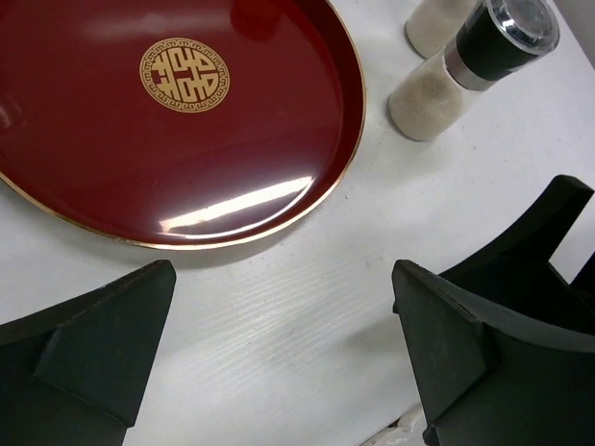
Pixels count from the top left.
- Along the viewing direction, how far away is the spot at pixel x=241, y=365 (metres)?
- Approx. 0.260 metres.
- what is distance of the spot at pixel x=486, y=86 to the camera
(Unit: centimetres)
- Approx. 29.9 centimetres.
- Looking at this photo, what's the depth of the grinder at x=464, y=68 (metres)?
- Approx. 0.287 metres.
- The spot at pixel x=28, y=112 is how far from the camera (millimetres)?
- Approx. 257 millimetres.
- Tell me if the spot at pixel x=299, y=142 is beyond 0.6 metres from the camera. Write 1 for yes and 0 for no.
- 0
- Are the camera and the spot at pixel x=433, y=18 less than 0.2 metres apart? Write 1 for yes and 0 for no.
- 0
